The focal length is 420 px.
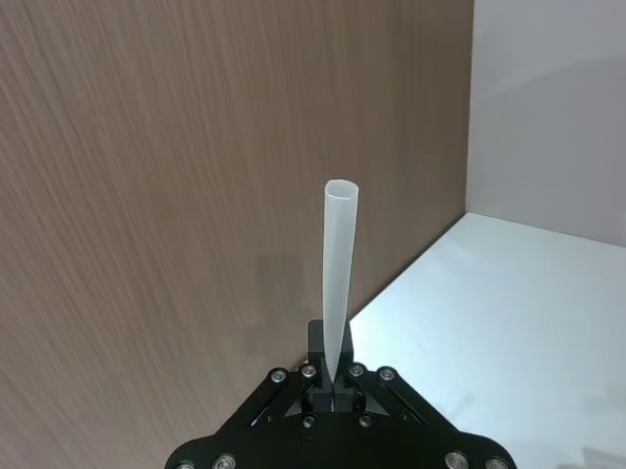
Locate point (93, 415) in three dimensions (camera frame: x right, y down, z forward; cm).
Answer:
(-17.4, 14.4, 32.4)

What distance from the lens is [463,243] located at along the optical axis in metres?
0.709

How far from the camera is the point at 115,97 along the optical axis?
278mm

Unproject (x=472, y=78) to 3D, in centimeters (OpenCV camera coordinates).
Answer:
(25.0, -24.5, 65.3)

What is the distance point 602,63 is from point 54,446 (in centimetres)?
70.9

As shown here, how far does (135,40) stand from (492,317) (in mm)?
509

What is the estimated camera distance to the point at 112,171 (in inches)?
11.39

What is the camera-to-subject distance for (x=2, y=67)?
0.230 m

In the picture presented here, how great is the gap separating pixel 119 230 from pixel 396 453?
0.256 m

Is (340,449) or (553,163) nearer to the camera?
(340,449)

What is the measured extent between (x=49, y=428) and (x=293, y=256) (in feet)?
0.859

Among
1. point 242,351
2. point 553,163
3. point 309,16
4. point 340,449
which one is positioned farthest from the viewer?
point 553,163

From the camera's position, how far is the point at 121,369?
1.093 ft

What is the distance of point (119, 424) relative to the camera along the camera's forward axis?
0.345m

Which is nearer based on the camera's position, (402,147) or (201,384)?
(201,384)

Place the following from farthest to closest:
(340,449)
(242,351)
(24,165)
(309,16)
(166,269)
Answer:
(242,351) → (309,16) → (166,269) → (24,165) → (340,449)

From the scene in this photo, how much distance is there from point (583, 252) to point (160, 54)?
663 millimetres

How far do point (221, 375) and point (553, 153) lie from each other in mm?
564

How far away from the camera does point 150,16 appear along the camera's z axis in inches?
11.05

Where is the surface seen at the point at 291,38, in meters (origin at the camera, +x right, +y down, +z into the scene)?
(-0.019, -0.177, 0.375)

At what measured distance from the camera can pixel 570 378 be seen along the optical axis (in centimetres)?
45.0

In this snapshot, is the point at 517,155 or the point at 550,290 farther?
the point at 517,155

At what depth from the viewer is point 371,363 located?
0.498 metres
